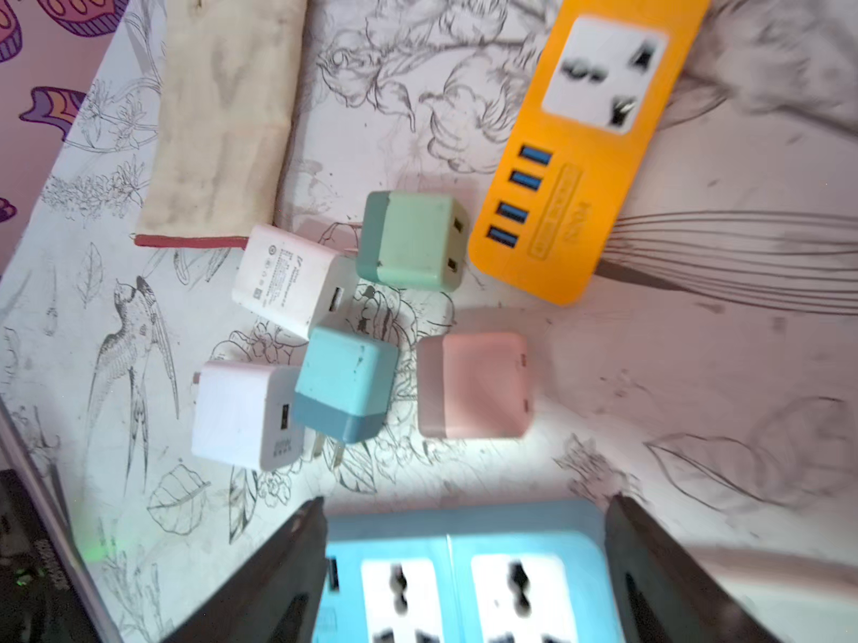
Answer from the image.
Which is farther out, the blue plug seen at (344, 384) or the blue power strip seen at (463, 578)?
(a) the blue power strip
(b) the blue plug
b
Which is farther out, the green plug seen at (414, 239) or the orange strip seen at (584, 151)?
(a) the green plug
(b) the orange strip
a
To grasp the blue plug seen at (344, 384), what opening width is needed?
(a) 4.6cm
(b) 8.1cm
a
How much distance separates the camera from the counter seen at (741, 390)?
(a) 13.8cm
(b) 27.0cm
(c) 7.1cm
a
